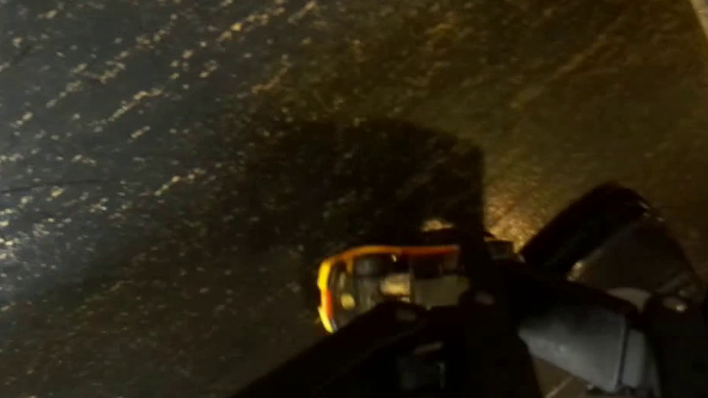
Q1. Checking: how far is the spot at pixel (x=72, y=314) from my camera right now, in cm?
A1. 18.1

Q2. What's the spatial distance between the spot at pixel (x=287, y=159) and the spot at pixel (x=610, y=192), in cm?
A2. 12.1

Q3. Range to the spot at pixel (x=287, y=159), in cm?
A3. 18.4

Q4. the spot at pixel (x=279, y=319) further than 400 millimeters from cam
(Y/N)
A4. N

